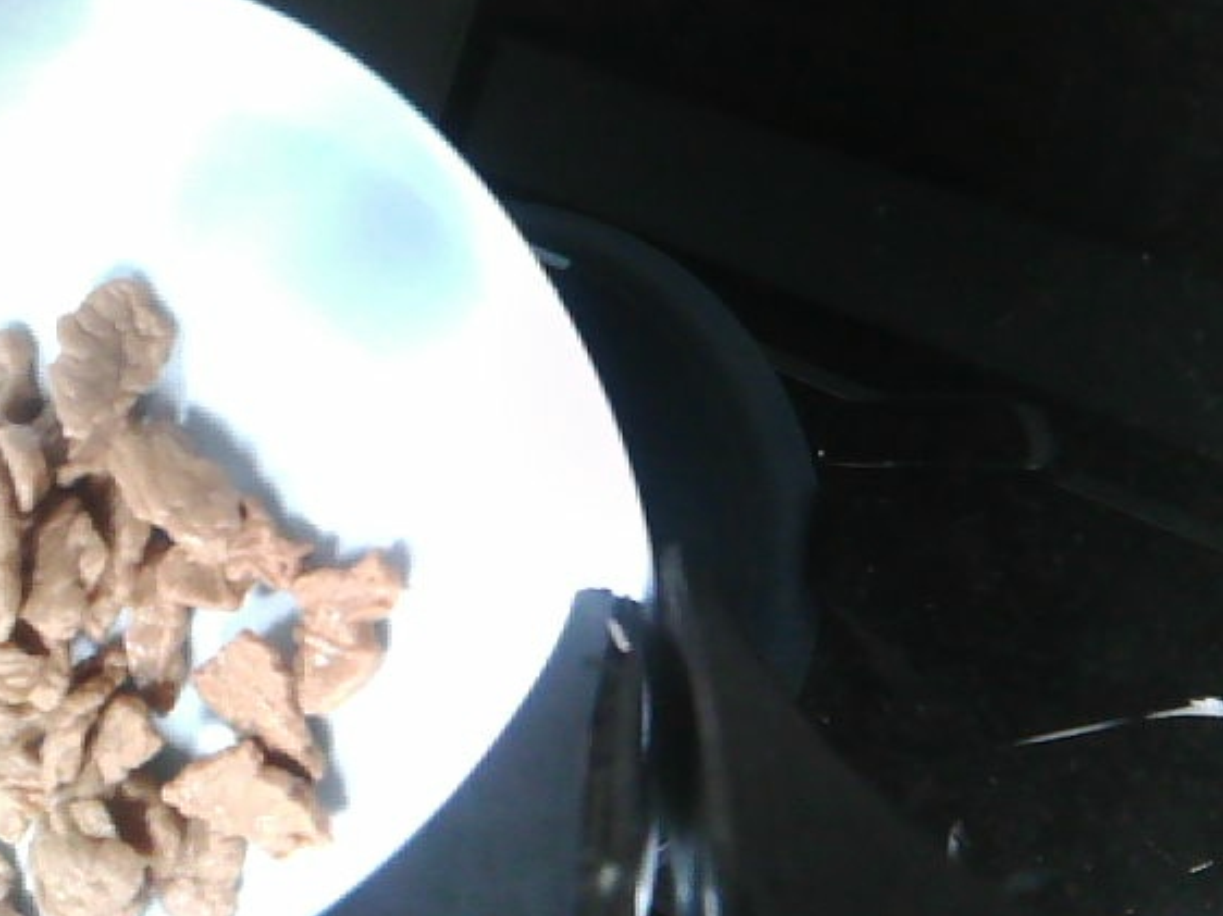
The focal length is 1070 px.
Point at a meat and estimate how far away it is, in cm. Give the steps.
Position in the image: (255, 801)
Opposite edges: (196, 762), (311, 846)
Size in pixels = sqrt((311 - 196)^2 + (846 - 762)^2) = 142 px
Actual size: about 2.2 cm
Distance = focal length * actual size / size in pixels = 1070 * 2.2 / 142 = 16.6 cm
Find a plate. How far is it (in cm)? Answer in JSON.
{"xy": [381, 355], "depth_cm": 15.1}
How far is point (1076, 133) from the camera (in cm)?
18.1
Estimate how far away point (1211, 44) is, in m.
0.18
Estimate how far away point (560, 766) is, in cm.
7.8
